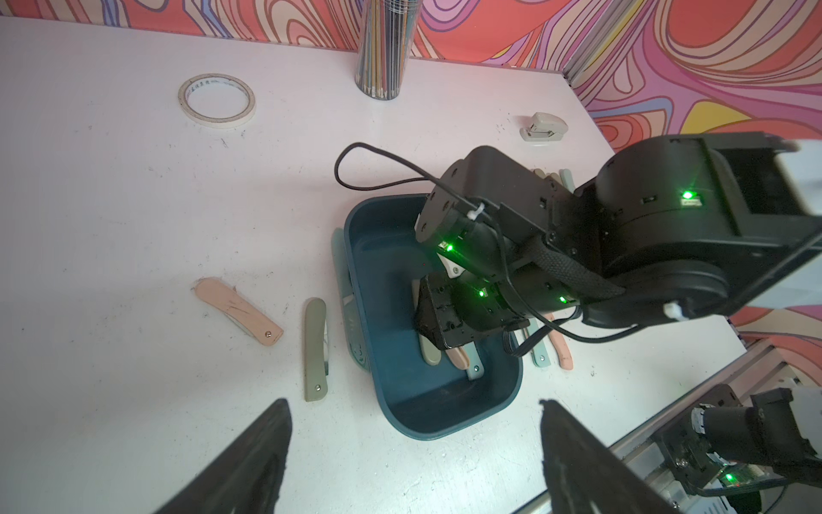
fingertips—the beige fruit knife at pixel (212, 291) distance? Measure in mm. Leave out the unit.
296
